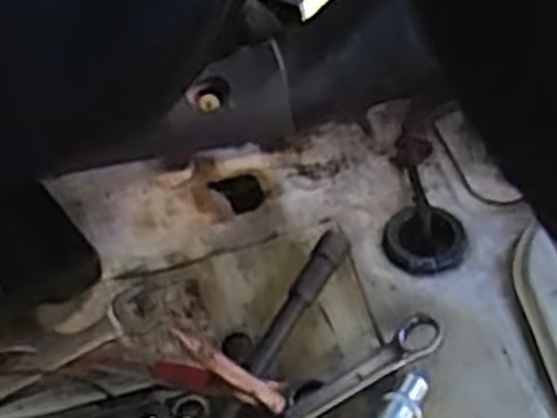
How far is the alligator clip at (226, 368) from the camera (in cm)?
45.1
